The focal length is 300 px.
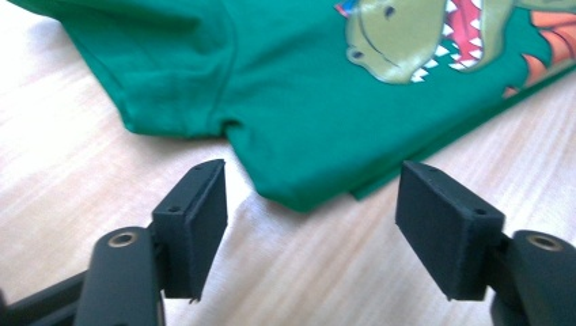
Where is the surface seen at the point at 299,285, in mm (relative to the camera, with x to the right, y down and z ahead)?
(5, 50, 121)

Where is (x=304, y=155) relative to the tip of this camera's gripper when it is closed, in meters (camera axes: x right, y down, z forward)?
(-0.002, -0.011, 0.024)

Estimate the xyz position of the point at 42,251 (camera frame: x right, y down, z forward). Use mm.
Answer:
(-108, 39, 129)

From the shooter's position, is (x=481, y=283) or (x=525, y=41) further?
(x=525, y=41)

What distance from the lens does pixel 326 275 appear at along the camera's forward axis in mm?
122

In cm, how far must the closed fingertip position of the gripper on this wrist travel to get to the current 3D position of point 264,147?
3.5

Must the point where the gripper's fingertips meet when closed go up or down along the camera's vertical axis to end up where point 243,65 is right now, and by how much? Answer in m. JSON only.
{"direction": "up", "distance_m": 0.059}

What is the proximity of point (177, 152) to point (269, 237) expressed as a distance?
6.3 cm

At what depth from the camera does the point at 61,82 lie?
0.523ft

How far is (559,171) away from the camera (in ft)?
0.446

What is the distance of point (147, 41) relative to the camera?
0.536 ft

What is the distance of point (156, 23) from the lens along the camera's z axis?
162mm

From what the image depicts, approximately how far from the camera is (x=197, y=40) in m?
0.162

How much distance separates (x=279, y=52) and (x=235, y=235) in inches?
3.89

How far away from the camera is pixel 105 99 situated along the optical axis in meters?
0.155

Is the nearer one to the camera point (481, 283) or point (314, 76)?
point (481, 283)

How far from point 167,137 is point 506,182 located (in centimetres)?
16.5

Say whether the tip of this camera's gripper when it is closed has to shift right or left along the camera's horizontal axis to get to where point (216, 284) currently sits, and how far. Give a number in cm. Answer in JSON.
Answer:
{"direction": "left", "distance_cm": 3.9}

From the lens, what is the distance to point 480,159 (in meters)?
0.143

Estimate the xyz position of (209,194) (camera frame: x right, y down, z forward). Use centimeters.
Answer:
(-2.2, 0.9, 8.4)

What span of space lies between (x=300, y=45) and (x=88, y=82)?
118mm

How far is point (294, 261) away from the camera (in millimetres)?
124

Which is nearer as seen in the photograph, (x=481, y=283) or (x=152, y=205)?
(x=481, y=283)

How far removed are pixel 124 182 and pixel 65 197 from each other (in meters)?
0.027

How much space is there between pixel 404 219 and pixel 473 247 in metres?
0.029
